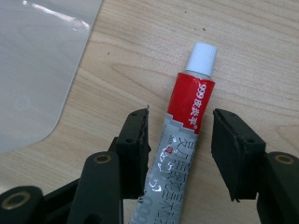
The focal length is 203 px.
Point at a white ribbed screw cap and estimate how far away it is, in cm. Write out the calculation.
Location: (202, 58)
Edges: (198, 71), (206, 44)
Size in the image = √((206 − 198)² + (71 − 44)²) = 28 px
Actual size ≈ 1.6 cm
Distance from the camera = focal length × actual size ÷ size in the image = 203 × 1.6 ÷ 28 = 11.6 cm
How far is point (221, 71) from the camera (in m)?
0.126
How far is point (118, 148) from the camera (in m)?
0.072
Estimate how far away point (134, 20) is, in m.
0.128
